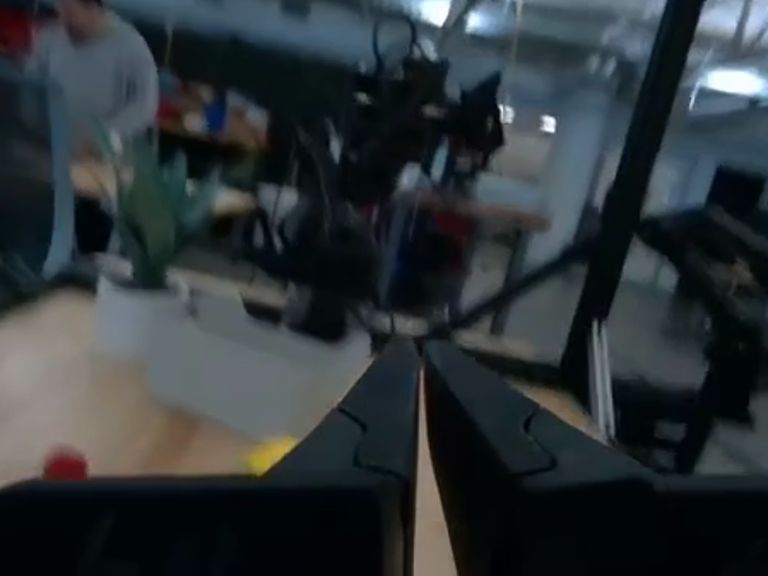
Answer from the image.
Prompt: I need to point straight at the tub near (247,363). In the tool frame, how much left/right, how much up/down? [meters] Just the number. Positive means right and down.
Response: (-0.122, 0.189)

